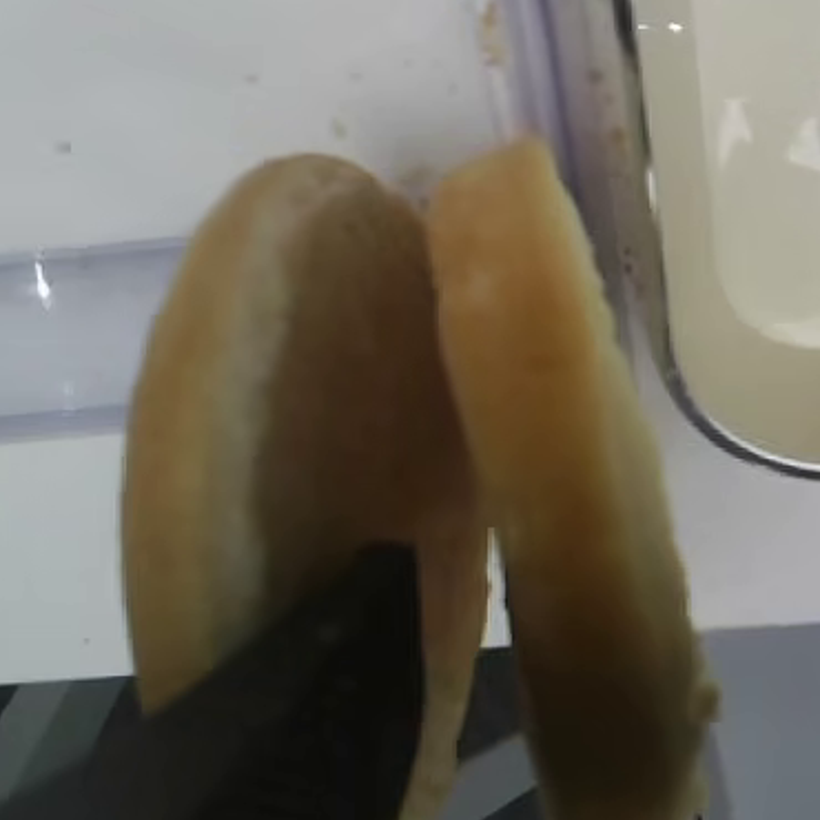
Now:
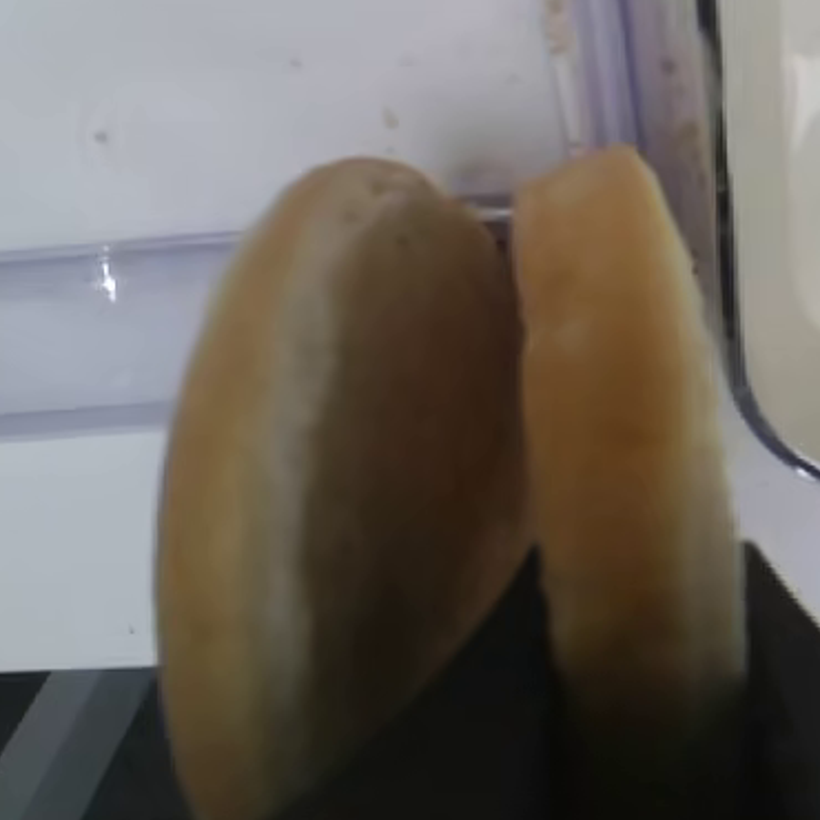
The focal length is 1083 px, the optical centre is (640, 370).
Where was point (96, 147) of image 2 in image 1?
[59, 157]
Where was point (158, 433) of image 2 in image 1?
[120, 434]
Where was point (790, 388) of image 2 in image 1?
[717, 375]
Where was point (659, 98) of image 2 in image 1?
[588, 105]
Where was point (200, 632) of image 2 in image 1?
[163, 562]
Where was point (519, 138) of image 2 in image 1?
[460, 144]
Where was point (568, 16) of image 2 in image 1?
[502, 30]
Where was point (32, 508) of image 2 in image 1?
out of view
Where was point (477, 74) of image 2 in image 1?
[419, 84]
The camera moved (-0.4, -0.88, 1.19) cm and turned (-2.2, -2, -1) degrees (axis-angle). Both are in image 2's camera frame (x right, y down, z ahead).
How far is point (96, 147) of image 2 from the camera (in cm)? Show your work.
In image 1: (59, 157)
Lens distortion: small
With the camera's turn undone = (59, 157) rotated by (2.2, 2, 1) degrees = (106, 108)
Disparity in y = 108 - 147 = -39 px
Pixels from centre = 108 - 370 = -262 px
Depth = (focal length * move down - pixels from centre * move ahead) / disparity = (1083 * (-0.88) - (-262) * 1.19) / (-39) = (-953.04 - (-311.78)) / (-39) = -641.26 / (-39) = 16.4 cm
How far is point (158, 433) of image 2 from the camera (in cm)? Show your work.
In image 1: (120, 434)
Lens distortion: small
With the camera's turn undone = (120, 434) rotated by (2.2, 2, 1) degrees = (166, 383)
Disparity in y = 383 - 433 = -50 px
Pixels from centre = 383 - 370 = 13 px
Depth = (focal length * move down - pixels from centre * move ahead) / disparity = (1083 * (-0.88) - 13 * 1.19) / (-50) = (-953.04 - 15.47) / (-50) = -968.51 / (-50) = 19.4 cm
